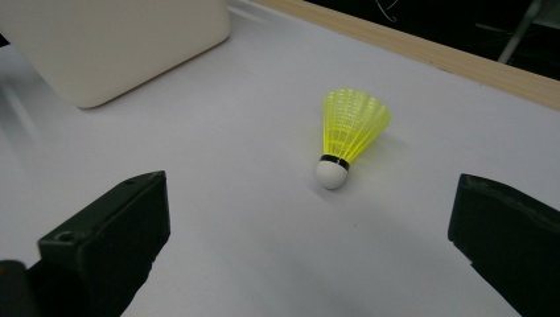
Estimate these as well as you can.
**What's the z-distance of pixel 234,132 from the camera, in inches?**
Its depth is about 11.9 in.

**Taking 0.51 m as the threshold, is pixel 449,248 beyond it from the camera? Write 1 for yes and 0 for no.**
0

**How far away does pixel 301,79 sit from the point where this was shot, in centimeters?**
I'd say 35.3 cm.

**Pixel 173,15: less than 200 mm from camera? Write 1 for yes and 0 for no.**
0

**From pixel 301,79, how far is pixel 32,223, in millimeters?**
About 307 mm, straight-line.

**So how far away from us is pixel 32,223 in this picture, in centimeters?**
Pixel 32,223 sits about 25.0 cm away.

